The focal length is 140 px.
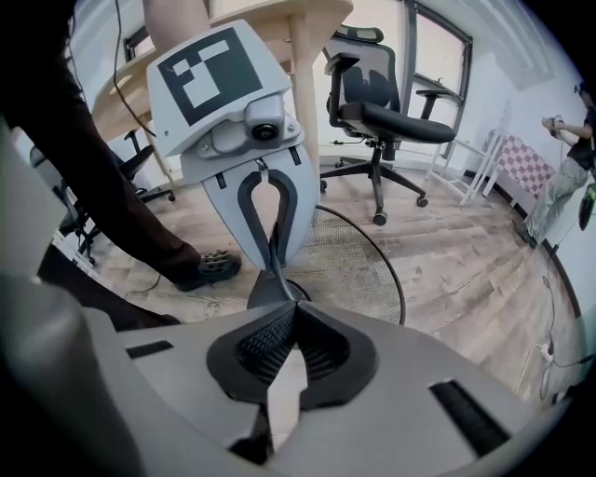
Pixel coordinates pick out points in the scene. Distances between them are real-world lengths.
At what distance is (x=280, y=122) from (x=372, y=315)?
1.593 feet

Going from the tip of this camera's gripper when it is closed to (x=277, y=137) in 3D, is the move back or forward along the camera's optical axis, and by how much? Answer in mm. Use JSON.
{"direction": "back", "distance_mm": 20}

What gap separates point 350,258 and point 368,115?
19.74 inches

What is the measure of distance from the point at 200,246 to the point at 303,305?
0.674m

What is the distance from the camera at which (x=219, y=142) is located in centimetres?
8.3

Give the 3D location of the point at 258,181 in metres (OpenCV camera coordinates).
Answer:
(-0.038, -0.050, 0.123)

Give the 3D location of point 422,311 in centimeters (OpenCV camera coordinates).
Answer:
(40.4, 25.1, 34.1)

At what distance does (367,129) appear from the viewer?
0.456 metres

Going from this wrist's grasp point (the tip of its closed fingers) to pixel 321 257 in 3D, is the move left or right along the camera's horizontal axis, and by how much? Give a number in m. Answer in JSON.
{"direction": "right", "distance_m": 0.090}

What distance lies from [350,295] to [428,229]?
568 mm

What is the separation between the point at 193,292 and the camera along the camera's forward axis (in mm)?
438

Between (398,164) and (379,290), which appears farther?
(398,164)

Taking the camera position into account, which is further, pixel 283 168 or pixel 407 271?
pixel 407 271

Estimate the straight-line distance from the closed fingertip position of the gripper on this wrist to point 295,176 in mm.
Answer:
103

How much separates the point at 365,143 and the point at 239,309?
40.23 inches

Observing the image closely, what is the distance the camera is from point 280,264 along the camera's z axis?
13.2cm

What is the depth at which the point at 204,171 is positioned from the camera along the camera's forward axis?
0.315 feet

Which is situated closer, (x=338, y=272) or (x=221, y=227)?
(x=338, y=272)

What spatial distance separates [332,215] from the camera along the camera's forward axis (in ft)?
2.177

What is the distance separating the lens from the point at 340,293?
16.55 inches

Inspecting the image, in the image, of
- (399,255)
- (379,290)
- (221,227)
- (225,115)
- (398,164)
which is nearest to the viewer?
(225,115)

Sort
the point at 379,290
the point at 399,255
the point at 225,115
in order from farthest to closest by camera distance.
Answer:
the point at 399,255
the point at 379,290
the point at 225,115

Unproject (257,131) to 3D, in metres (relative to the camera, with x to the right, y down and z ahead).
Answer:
(-0.027, -0.068, 0.078)

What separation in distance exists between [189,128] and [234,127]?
0.031 metres

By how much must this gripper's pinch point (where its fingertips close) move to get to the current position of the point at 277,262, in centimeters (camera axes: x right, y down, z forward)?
(-1.4, -2.8, 2.3)

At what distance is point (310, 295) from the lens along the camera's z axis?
426 millimetres

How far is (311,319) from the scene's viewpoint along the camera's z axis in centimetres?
8.7
